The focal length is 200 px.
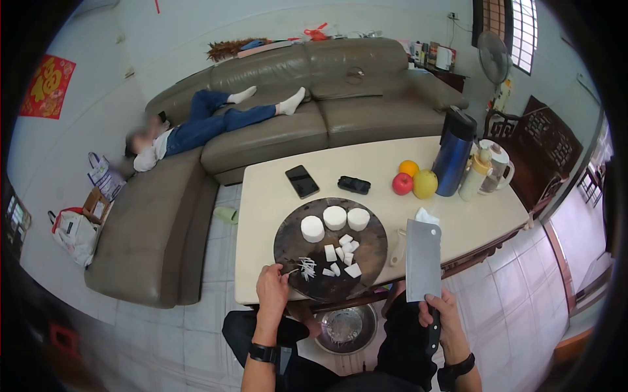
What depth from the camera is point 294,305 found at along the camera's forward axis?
75.3 cm

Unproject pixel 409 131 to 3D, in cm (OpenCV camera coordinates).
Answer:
(60.1, -46.8, 107.8)

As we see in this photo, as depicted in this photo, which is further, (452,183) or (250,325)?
(452,183)

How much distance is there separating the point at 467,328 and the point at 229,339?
105.1 cm

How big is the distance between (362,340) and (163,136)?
191.1cm

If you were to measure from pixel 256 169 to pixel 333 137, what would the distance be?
53.1 cm

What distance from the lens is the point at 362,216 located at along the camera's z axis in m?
0.531

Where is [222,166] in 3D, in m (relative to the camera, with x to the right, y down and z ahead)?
(-0.540, -0.243, 1.111)

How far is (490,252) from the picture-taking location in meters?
0.743

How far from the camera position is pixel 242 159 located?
1.096 m

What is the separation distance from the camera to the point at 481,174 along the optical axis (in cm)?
47.3

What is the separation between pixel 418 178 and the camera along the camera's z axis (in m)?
0.603

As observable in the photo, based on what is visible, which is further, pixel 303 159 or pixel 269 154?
pixel 269 154

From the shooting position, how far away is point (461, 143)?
47.7 cm

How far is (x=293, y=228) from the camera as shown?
22.71 inches

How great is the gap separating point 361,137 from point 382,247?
0.805 m

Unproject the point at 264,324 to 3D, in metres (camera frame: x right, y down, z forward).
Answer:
(-0.095, 0.235, 0.342)

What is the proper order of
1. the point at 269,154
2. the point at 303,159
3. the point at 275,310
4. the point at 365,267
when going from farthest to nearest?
the point at 269,154, the point at 303,159, the point at 365,267, the point at 275,310

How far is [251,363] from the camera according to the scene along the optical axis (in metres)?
0.295

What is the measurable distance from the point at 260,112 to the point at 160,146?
854 millimetres

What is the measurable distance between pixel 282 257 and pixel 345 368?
2.168 feet

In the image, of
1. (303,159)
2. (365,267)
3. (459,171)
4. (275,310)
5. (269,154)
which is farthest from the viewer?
(269,154)

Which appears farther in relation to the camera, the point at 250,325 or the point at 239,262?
the point at 239,262
